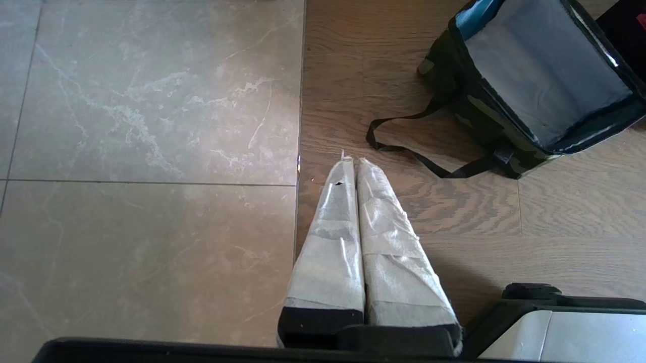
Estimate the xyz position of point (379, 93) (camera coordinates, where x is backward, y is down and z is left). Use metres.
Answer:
(-0.695, -0.194, -0.128)

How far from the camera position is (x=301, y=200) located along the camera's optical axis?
0.657 meters

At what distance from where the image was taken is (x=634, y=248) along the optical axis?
0.612 meters

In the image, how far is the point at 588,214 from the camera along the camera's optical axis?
24.71 inches

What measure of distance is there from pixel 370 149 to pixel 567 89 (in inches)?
15.70

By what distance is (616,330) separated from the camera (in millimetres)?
405

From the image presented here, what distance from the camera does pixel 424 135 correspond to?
2.203 feet

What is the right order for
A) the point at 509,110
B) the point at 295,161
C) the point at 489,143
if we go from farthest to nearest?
1. the point at 295,161
2. the point at 489,143
3. the point at 509,110

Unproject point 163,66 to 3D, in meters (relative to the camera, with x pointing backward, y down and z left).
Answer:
(-0.726, -0.262, 0.344)

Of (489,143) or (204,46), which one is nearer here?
(489,143)

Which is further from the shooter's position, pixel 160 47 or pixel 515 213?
pixel 160 47

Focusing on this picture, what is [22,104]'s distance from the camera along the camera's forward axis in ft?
2.395

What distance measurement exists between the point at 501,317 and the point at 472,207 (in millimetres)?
244

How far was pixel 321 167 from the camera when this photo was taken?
66.8 centimetres

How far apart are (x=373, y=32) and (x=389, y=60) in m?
0.078

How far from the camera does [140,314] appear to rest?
2.054 ft

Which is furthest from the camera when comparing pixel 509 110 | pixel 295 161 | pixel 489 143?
pixel 295 161

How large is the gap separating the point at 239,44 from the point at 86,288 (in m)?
0.598

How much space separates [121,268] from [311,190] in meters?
0.406

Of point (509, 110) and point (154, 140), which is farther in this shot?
point (154, 140)

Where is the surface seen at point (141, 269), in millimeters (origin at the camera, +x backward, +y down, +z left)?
(-644, 168, 350)

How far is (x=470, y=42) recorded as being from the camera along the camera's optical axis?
691 millimetres

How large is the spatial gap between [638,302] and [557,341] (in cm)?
15.2
